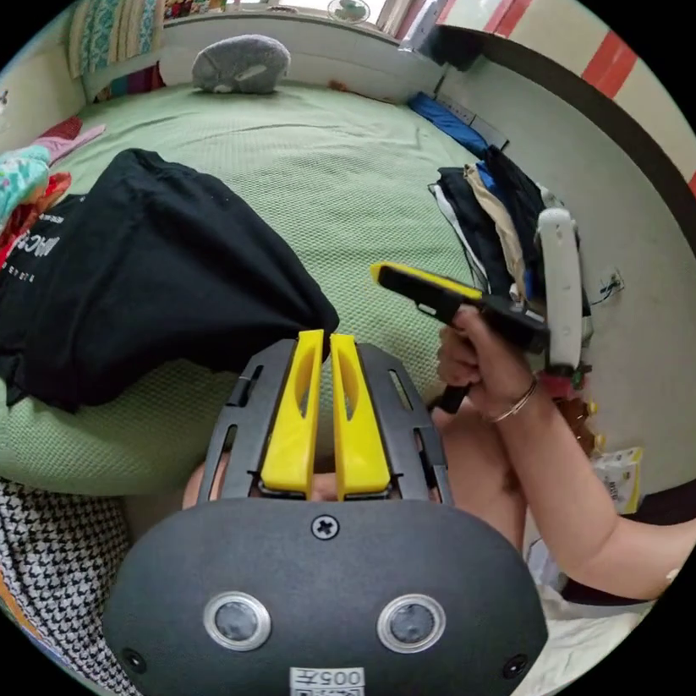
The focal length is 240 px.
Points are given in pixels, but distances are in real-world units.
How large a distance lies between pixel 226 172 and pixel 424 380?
494 millimetres

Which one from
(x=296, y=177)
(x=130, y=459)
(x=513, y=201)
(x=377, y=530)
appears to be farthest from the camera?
(x=296, y=177)

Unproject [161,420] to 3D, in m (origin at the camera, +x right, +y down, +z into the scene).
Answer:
(-0.197, 0.079, 0.197)

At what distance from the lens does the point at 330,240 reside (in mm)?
346

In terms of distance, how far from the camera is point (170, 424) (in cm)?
20.1

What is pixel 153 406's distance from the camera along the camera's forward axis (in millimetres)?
195

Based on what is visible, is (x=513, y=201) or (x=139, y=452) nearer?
(x=139, y=452)

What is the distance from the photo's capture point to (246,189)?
0.331 m

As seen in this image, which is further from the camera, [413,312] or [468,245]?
[468,245]

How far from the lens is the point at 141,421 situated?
187mm

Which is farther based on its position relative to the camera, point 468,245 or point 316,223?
point 468,245

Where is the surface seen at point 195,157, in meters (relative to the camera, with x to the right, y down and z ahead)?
(-0.305, -0.395, 0.327)

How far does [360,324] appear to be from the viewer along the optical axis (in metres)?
0.307

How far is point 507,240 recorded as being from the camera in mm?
338

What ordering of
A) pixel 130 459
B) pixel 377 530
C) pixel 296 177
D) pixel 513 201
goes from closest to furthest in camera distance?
pixel 377 530, pixel 130 459, pixel 513 201, pixel 296 177

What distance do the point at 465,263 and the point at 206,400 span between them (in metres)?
0.489

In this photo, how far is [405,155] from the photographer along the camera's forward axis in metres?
0.569

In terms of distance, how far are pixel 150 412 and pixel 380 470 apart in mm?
256

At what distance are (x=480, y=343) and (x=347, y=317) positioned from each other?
16.8cm

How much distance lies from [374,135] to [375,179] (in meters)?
0.346

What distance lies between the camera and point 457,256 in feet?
1.389

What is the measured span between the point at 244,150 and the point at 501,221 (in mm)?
533

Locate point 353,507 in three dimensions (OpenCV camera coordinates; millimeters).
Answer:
(2, 39, 51)
